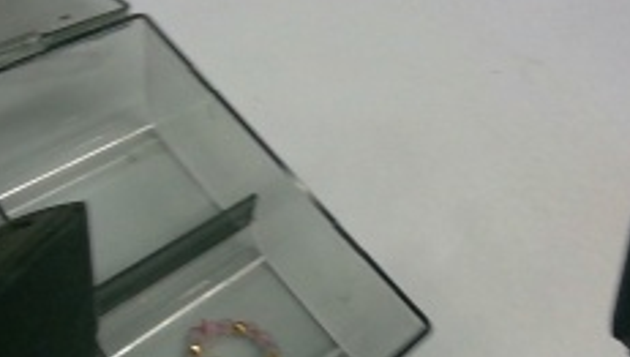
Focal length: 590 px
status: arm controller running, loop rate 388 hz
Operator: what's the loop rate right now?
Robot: the loop rate is 388 hz.
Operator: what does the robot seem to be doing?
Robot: maybe picking or placing beaded jewelry
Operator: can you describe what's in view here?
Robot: a see-through, grey-tinted container with a divider sits open on a pale surface. a beaded loop with pink and gold beads lies in the compartment near the bottom of the view. dark shapes, probably parts of the gripper, show at the left and right edges.
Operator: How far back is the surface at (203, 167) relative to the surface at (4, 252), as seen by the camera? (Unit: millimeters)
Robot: Close to 115 mm.
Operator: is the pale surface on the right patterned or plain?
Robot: it looks plain, with no clear pattern on it.
